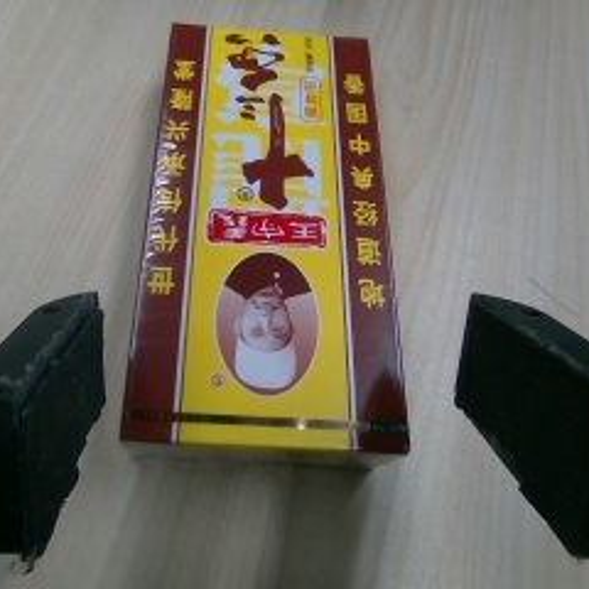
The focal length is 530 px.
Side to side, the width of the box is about 6 centimeters.
